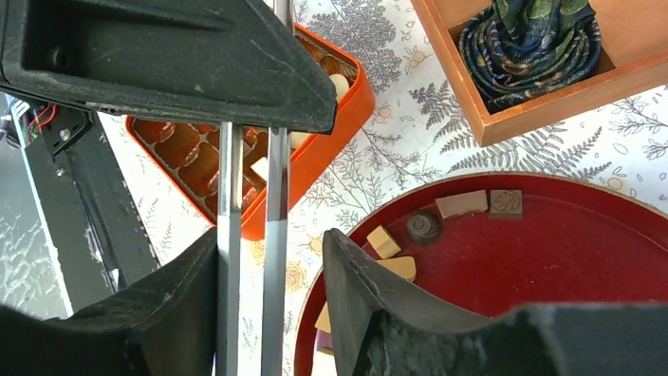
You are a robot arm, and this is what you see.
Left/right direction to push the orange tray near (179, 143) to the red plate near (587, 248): right.
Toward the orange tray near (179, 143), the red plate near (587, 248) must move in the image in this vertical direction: up.
